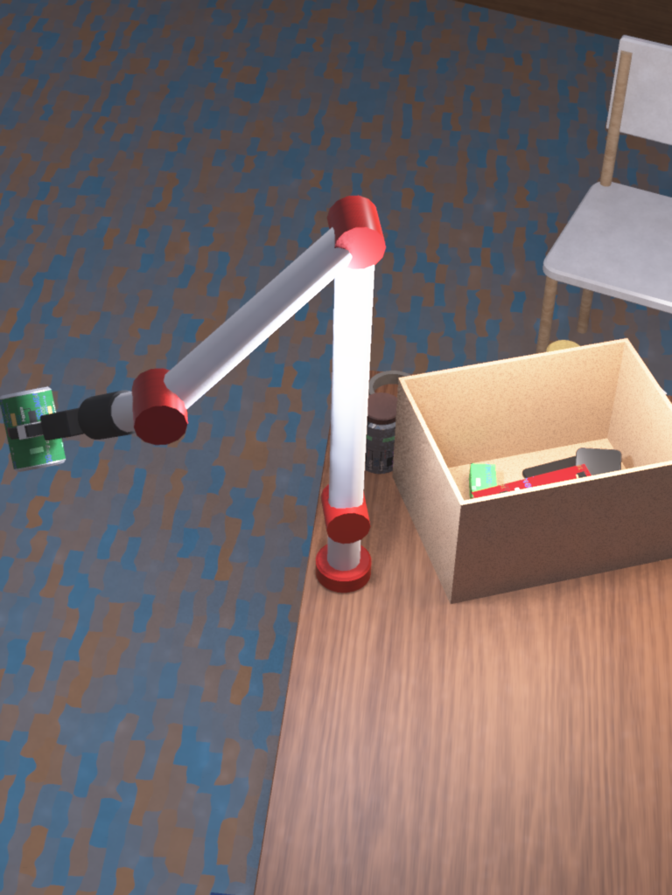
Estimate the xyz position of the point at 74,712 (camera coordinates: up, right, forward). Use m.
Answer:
(-0.544, -0.535, 3.257)

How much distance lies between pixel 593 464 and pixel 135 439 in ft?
4.994

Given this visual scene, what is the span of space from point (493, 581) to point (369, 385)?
1.683ft

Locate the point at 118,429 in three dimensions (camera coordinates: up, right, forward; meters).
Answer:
(0.023, -0.283, 2.072)

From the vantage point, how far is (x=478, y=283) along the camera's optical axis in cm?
436.4

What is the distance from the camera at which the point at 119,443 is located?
151.87 inches

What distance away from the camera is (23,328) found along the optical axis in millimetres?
4178

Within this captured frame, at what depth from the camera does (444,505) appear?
2427 millimetres

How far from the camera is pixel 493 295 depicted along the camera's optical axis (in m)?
4.324

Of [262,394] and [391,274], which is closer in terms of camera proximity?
[262,394]

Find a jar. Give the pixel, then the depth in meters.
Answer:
(380, 433), 2.637 meters

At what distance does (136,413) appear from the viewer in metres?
1.994

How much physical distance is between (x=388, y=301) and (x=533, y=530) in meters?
1.940

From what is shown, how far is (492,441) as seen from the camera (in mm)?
2707

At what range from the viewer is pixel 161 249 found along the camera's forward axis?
444.9cm

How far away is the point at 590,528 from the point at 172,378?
2.564 feet

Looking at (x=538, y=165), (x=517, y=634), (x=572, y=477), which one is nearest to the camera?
(x=517, y=634)

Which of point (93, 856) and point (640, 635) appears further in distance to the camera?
point (93, 856)
